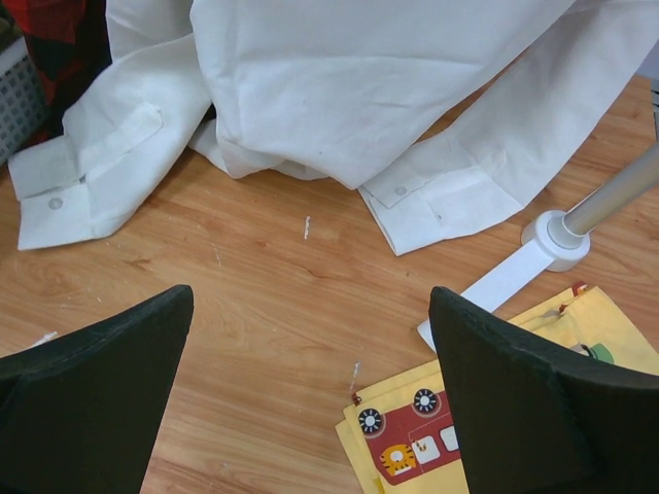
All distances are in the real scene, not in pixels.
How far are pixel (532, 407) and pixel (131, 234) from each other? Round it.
roughly 37 cm
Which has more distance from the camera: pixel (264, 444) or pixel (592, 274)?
Pixel (592, 274) is more distant.
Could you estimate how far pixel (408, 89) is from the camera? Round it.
Roughly 31 cm from the viewpoint.
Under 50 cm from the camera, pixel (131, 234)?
yes
